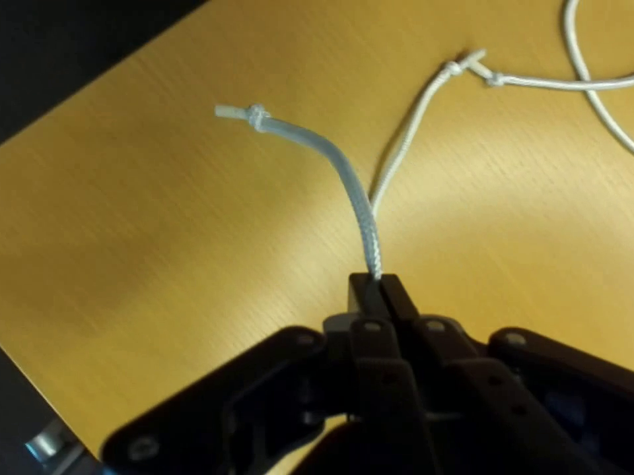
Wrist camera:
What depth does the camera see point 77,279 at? 33.1 cm
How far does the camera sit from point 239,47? 32.9 cm
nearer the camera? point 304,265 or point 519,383 Point 519,383
